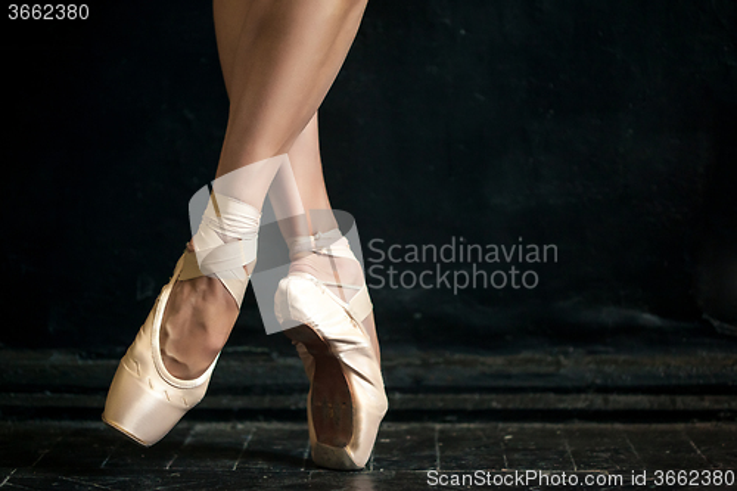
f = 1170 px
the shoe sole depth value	1.34 metres
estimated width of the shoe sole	0.05 metres
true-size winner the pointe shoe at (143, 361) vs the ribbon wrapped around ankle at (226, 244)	The pointe shoe
